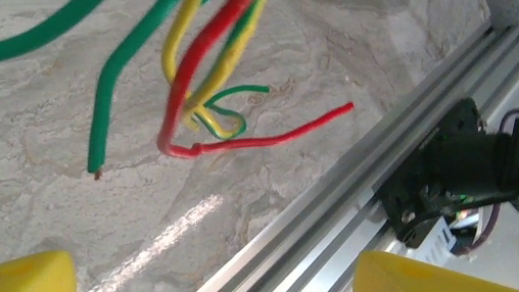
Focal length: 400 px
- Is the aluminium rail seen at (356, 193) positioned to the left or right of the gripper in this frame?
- right
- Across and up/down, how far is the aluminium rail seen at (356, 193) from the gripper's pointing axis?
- 128mm right, 139mm down
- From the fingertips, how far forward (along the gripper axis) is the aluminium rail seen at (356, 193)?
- 229mm
